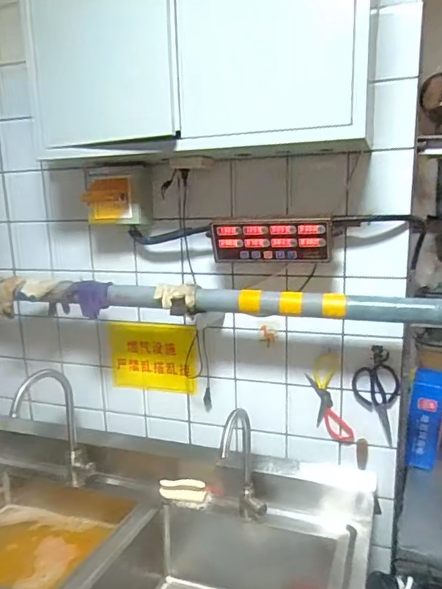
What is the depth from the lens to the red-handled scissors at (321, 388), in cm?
128.2
